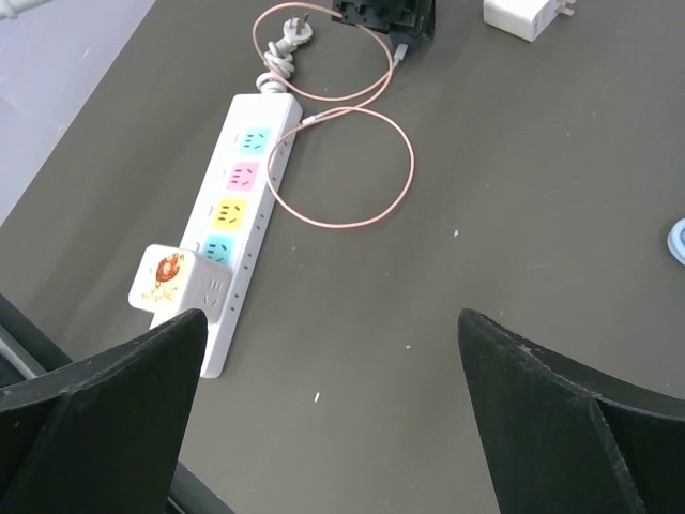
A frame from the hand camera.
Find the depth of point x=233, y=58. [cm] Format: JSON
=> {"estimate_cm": 54.2}
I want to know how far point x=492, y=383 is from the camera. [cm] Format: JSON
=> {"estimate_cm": 11.6}
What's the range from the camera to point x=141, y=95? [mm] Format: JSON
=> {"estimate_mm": 583}
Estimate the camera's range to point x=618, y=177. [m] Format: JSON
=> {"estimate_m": 0.338}
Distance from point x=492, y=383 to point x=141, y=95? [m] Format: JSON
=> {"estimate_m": 0.626}
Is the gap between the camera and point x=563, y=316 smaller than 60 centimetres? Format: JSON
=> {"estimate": true}
